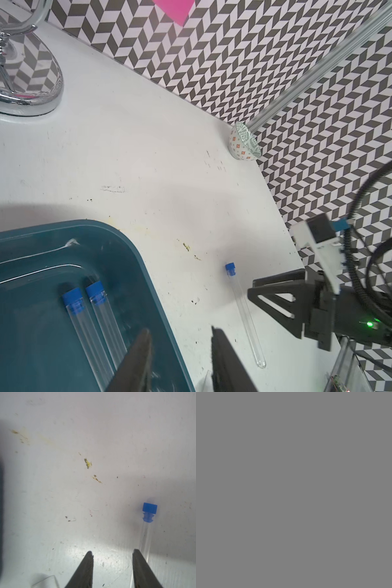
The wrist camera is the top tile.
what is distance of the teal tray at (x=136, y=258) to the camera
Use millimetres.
It's 204 millimeters away.
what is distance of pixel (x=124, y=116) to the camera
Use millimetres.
It's 396 millimeters away.
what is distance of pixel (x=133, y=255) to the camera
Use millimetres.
It's 206 millimeters away.
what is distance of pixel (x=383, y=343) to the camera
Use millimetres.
It's 266 millimeters away.
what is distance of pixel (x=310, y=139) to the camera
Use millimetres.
It's 775 millimeters away.
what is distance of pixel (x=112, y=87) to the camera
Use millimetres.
It's 407 millimeters away.
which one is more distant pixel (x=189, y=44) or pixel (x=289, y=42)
Pixel (x=289, y=42) is more distant.
